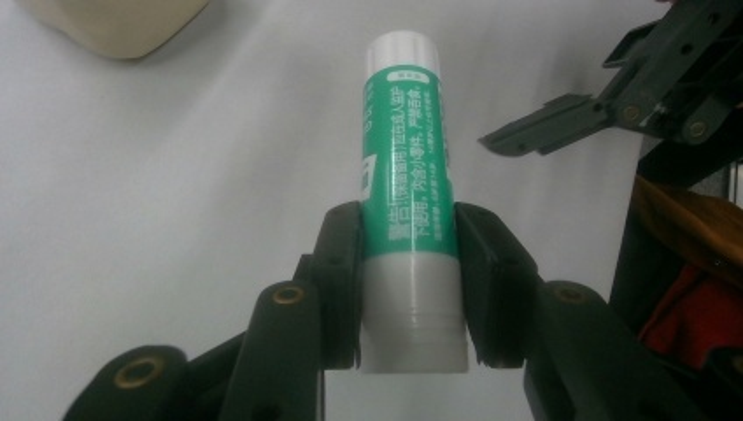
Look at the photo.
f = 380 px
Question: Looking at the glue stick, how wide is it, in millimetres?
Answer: 20 mm

